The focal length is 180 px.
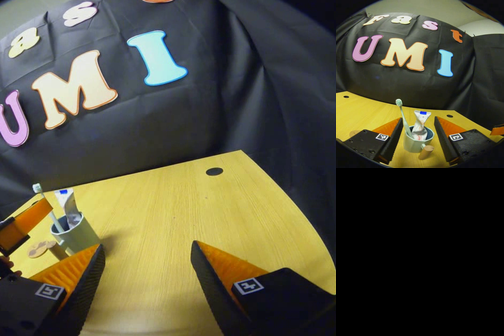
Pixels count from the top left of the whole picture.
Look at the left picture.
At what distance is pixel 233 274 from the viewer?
87 mm

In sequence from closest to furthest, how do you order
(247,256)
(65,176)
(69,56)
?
(247,256)
(69,56)
(65,176)

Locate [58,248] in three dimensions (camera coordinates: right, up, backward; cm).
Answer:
(-18.4, -15.9, -22.1)

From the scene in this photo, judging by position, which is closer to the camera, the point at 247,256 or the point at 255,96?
the point at 247,256

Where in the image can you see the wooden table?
(177,217)

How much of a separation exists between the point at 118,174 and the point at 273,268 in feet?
2.266

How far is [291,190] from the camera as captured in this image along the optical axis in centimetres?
74.6

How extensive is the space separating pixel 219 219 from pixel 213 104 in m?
0.498

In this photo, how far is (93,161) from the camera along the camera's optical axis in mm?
706

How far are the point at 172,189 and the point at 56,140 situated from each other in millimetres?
580

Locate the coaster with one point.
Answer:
[42, 248]

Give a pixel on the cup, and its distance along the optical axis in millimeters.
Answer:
[76, 236], 262 millimeters

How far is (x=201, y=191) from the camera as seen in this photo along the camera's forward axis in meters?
0.463

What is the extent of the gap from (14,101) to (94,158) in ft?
1.877

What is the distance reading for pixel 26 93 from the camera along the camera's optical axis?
0.538m

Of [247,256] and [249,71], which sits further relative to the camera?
[249,71]

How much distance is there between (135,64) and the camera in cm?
55.0

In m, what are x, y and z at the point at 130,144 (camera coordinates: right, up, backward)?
(-0.152, 0.109, -0.681)

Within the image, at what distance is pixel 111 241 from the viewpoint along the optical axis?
33.9 centimetres

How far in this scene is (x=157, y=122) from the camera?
2.120 feet
